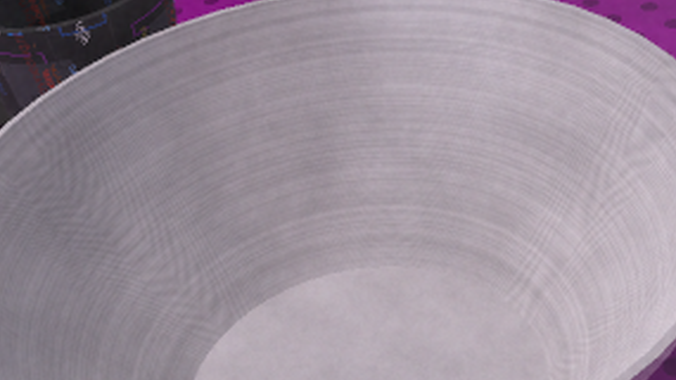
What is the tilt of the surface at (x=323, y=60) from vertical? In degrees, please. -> ~26 degrees
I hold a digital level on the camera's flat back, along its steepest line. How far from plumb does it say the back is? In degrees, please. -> ~36 degrees
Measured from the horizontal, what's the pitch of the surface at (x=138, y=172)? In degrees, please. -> ~61 degrees
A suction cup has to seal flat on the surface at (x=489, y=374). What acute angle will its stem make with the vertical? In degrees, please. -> ~0 degrees
